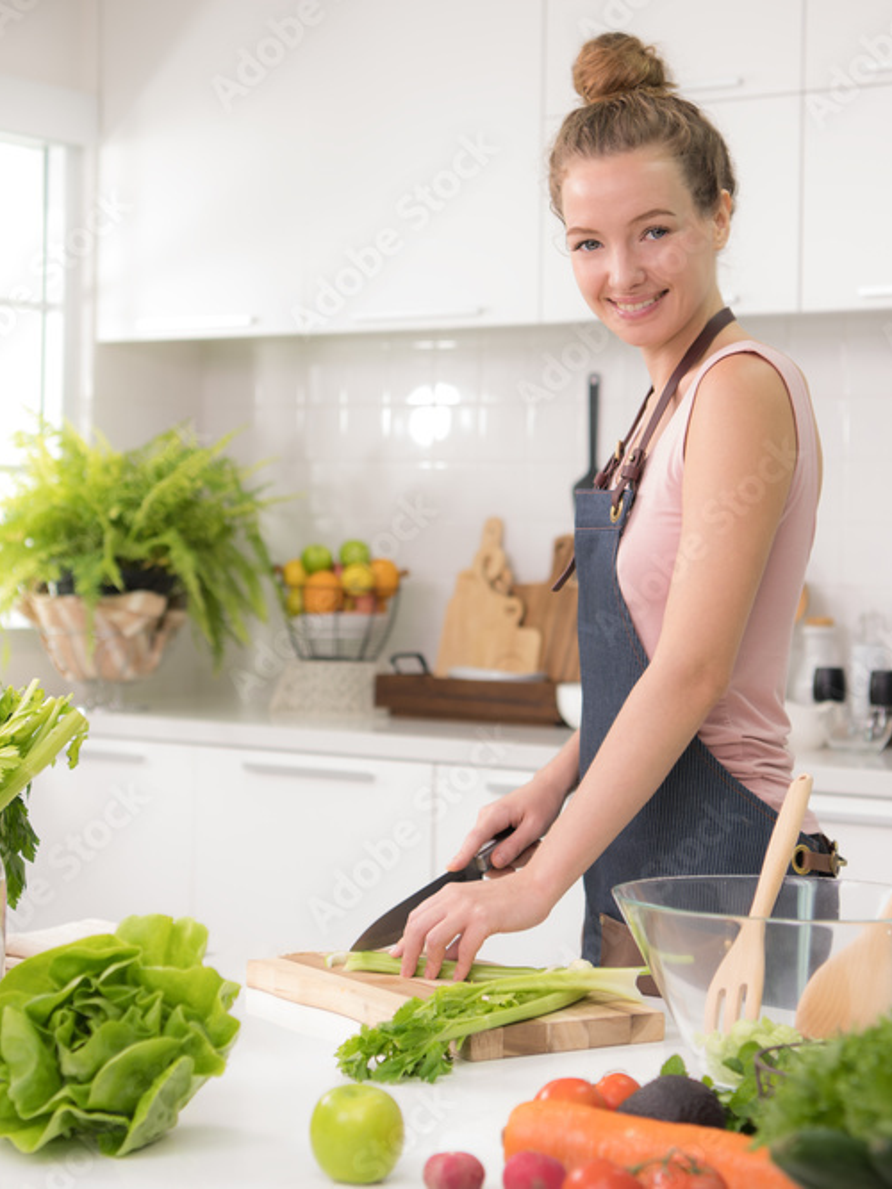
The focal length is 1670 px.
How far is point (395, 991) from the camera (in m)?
1.332
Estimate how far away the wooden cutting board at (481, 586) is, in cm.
365.0
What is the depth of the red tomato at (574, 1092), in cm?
102.4
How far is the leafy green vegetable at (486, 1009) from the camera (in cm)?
123.7
